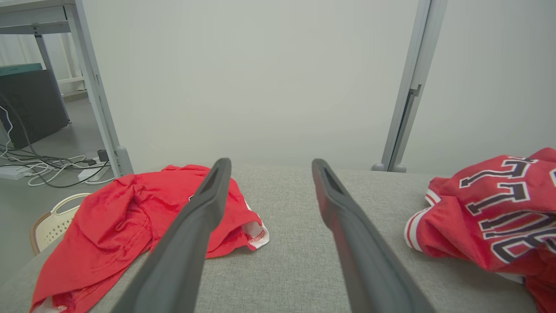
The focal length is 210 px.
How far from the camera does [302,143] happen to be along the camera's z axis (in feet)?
2.35

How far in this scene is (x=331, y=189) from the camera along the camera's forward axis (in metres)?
0.08

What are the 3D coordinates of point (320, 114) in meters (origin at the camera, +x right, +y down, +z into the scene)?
(0.134, -0.114, 0.667)

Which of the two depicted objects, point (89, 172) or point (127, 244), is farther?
point (89, 172)

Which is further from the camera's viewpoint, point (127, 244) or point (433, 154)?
point (433, 154)

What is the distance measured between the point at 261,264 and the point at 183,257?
0.634 ft

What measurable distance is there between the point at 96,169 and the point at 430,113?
4.927 feet

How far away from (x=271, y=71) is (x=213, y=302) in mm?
580

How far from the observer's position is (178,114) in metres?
0.72

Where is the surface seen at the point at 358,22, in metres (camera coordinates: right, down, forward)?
(0.214, -0.340, 0.557)

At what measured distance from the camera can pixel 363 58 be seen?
59.1 centimetres

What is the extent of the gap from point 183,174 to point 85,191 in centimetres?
94.1

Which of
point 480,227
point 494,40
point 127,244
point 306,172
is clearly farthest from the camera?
point 494,40

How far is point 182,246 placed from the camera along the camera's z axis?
0.203 feet

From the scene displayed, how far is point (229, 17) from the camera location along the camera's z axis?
1.921 ft

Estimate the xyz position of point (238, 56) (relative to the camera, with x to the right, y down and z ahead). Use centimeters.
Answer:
(-11.6, -27.8, 62.5)

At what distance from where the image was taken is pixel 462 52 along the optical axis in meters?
0.55

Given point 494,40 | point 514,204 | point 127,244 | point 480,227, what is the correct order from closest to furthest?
point 514,204, point 480,227, point 127,244, point 494,40

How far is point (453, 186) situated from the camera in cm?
24.0

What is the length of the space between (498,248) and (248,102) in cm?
62.7

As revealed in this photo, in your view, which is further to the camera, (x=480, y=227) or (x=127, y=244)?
(x=127, y=244)

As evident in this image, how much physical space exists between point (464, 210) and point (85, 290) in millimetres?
397

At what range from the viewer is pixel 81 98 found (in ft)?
8.03
